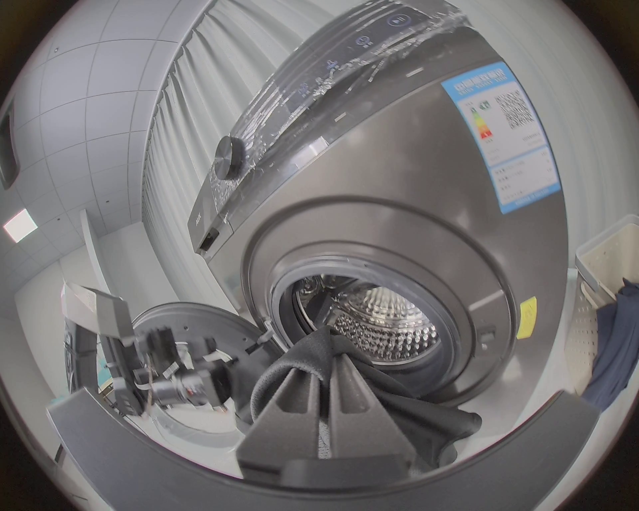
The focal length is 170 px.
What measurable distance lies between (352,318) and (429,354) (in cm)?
34.2

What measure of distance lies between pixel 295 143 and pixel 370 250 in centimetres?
13.2

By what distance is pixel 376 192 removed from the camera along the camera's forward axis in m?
0.140

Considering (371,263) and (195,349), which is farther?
(195,349)

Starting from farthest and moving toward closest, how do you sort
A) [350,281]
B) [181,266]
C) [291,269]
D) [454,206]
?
1. [181,266]
2. [350,281]
3. [291,269]
4. [454,206]

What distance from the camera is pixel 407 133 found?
0.106 meters

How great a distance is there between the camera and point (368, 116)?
11.3 cm

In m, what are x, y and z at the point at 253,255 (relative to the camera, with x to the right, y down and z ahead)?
(-0.110, 0.002, 0.278)

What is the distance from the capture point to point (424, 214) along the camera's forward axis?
0.423 ft

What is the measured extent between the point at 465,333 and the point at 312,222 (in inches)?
8.70

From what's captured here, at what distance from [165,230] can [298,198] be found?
2.930 metres

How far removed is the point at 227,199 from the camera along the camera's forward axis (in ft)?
0.741

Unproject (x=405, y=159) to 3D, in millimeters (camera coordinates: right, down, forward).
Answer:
(67, -75, 116)

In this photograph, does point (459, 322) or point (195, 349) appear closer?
point (459, 322)

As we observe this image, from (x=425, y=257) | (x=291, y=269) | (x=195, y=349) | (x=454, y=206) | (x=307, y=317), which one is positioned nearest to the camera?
(x=454, y=206)

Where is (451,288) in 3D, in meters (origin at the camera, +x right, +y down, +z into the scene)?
(0.131, 0.033, 0.146)

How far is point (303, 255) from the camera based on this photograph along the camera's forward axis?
22.5cm

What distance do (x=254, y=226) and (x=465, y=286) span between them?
262 millimetres

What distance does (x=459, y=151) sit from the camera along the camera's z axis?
0.094 meters

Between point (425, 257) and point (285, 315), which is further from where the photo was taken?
point (285, 315)

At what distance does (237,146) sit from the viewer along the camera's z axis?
0.177m

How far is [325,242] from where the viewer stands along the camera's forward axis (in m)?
0.201
